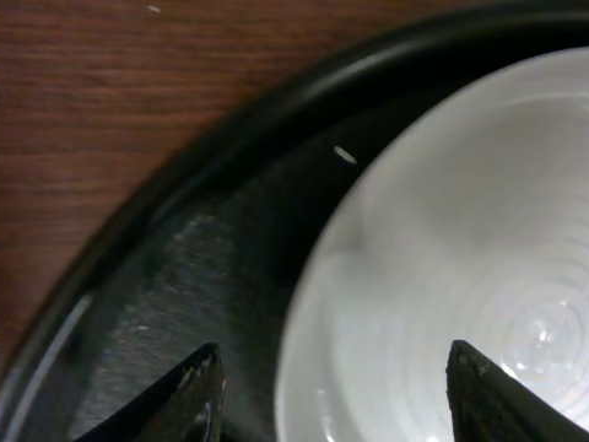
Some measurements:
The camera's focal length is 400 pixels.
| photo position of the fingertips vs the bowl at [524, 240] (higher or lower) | Lower. |
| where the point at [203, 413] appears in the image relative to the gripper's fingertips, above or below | Below. |
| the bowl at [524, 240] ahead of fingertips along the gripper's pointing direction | 5 cm. |
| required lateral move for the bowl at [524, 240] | Right. |
